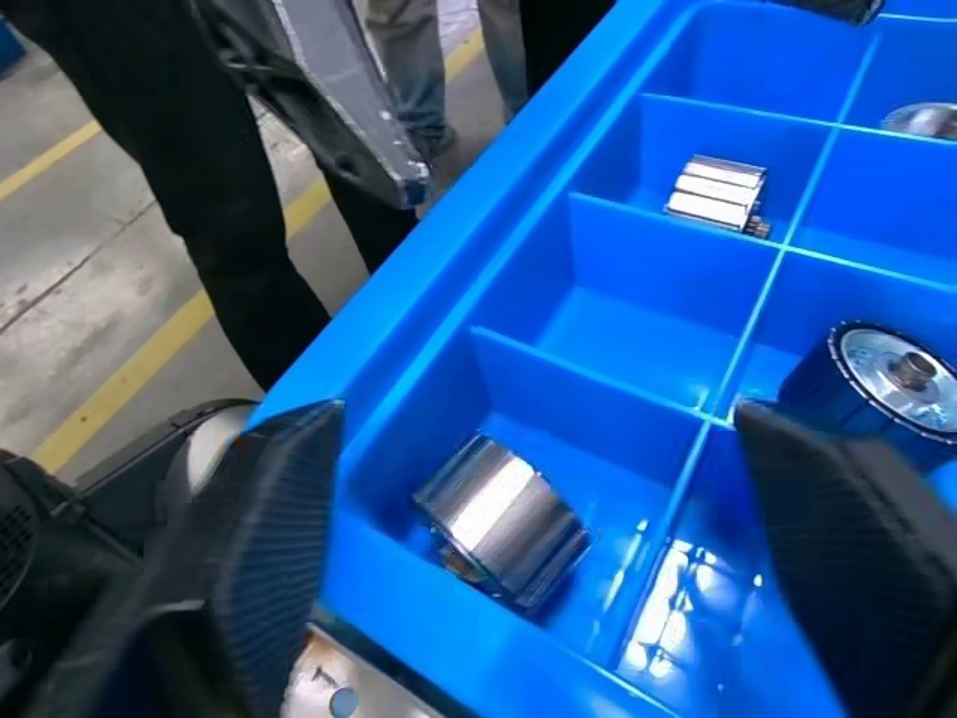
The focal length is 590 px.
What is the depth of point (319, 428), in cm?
9.2
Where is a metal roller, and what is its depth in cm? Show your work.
Location: (510, 531)
Opposite edges: (442, 468), (556, 583)
Size in pixels = √((556 − 442)² + (583 − 468)²) = 162 px
Physical size ≈ 3.3 cm
Depth = focal length × physical size / size in pixels = 590 × 3.3 / 162 = 12.0 cm
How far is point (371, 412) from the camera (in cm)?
12.5
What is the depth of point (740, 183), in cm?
16.0
